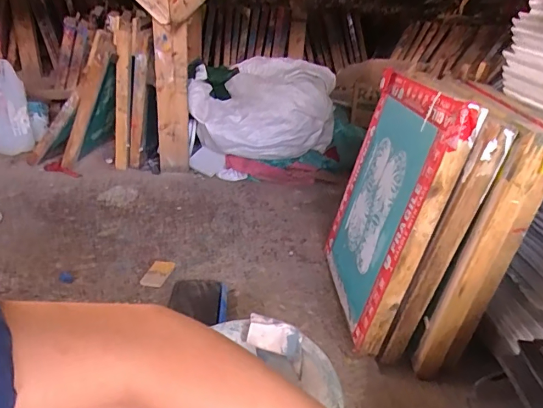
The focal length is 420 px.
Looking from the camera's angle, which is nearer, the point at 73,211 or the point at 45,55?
the point at 73,211

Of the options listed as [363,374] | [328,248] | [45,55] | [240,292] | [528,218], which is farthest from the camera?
[45,55]

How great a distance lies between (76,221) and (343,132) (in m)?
1.03

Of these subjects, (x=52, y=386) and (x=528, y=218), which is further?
(x=528, y=218)

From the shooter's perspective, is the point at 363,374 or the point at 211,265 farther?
the point at 211,265

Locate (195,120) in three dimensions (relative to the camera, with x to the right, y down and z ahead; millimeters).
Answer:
(-267, -291, 1486)

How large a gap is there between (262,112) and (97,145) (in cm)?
58.6

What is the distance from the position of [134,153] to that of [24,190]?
0.35 meters

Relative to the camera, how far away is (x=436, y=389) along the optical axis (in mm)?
748

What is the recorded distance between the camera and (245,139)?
1.44 metres

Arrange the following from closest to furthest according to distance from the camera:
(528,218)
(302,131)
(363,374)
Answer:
(528,218) → (363,374) → (302,131)

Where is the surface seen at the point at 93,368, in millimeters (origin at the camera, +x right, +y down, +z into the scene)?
(-82, 75, 195)

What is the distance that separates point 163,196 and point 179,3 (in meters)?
0.57

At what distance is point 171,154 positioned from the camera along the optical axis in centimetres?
147.1

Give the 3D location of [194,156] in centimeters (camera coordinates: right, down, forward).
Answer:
(-28.6, -17.5, 158.0)

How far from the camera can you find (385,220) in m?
0.79

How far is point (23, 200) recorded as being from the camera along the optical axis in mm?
1283

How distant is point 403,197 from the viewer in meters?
0.74

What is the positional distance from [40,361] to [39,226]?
1120mm

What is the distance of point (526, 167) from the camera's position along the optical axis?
585 millimetres

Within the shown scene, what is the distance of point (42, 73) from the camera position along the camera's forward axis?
2514mm

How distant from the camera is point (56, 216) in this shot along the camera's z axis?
120.5 cm

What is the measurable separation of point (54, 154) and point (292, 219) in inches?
35.03
